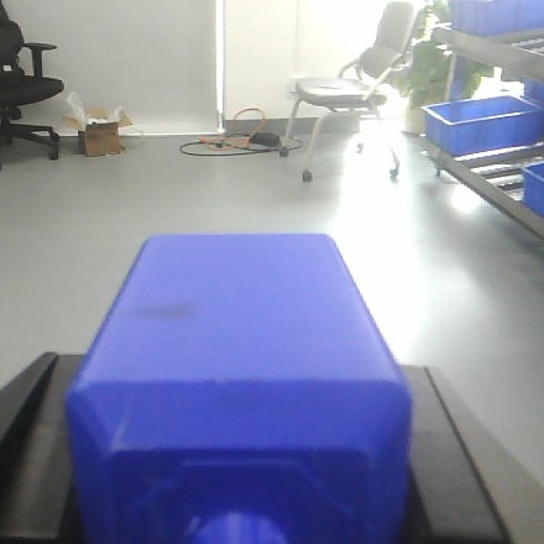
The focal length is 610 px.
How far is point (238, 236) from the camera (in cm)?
12.8
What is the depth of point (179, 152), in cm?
349.3
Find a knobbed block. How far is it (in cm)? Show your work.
Pixel: (236, 372)
Opposite edges: (68, 413), (411, 413)
Apparent size = 411 − 68 = 343 px
Real size ≈ 4.2 cm
Distance = focal length × real size / apparent size = 610 × 4.2 / 343 = 7.5 cm
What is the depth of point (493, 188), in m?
2.518
